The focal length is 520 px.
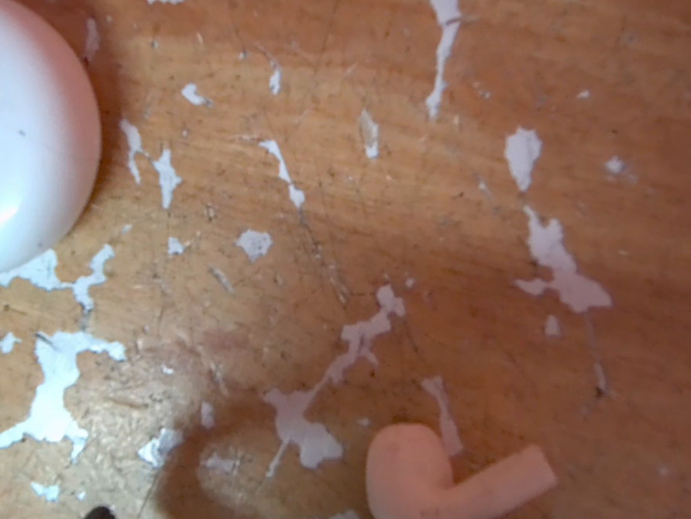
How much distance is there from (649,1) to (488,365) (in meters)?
0.065

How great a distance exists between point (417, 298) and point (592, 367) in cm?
3.2

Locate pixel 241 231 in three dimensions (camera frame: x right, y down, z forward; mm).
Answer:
(-21, -5, 101)

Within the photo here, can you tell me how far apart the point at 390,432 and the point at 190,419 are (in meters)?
0.040

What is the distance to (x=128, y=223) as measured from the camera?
0.334 ft

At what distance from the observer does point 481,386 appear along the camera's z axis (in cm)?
10.1

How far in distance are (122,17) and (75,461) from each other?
8.7cm

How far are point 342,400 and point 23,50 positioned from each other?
83 millimetres

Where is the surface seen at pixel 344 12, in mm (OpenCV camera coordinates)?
(-1, -44, 96)

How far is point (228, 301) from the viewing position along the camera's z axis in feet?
0.335

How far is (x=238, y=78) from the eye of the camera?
0.098m

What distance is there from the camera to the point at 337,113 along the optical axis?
9.8 cm

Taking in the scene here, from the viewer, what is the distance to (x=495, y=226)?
0.098m

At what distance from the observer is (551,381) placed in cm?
10.0

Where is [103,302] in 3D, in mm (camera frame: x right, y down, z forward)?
(-51, 8, 104)

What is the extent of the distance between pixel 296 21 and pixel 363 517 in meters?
0.090

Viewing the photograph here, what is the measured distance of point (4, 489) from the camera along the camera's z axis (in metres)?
0.108

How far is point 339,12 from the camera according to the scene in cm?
9.6
